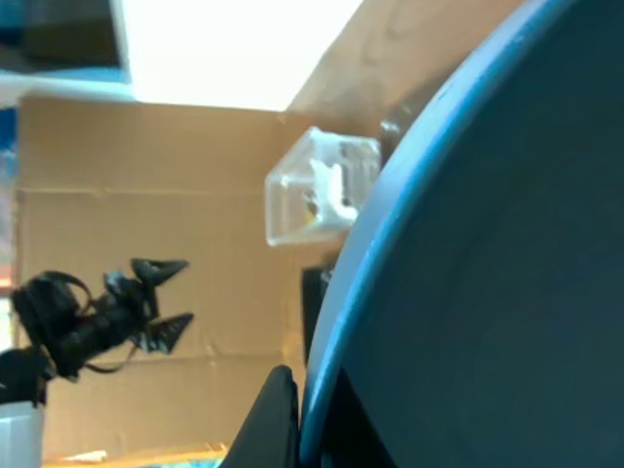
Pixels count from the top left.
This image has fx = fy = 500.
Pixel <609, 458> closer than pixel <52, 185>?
Yes
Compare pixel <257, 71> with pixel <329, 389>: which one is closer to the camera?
Pixel <329, 389>
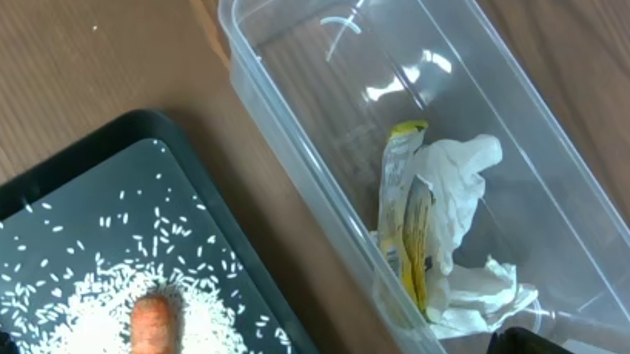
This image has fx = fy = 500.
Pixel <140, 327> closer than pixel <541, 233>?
Yes
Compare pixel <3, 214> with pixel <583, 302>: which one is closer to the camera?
Pixel <3, 214>
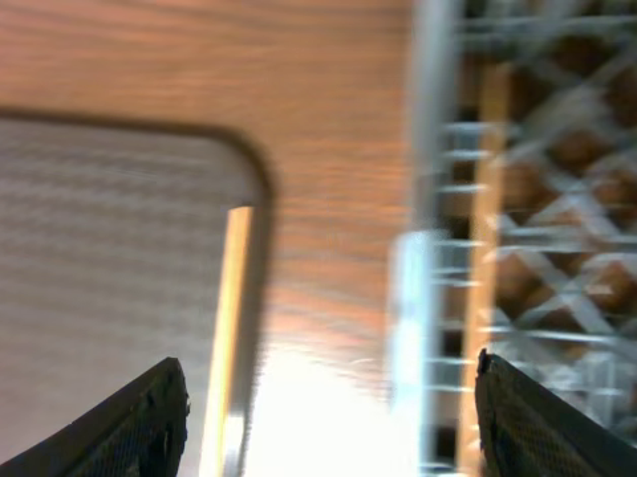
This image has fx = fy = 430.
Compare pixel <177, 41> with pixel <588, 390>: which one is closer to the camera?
Pixel <588, 390>
